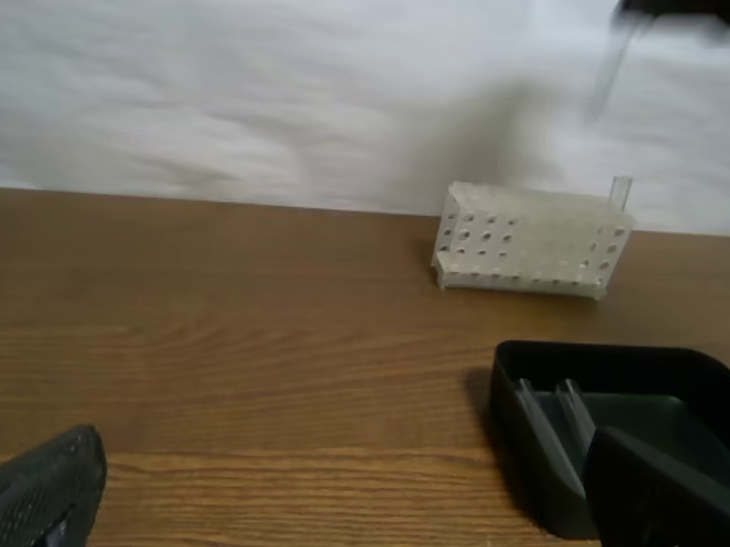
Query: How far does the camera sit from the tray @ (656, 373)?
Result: 38.9 centimeters
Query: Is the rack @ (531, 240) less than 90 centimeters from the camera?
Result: Yep
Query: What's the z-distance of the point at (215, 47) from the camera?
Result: 52.4 centimeters
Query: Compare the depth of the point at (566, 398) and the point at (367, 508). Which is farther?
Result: The point at (566, 398)
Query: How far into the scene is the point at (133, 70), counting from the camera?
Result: 52.4 centimeters
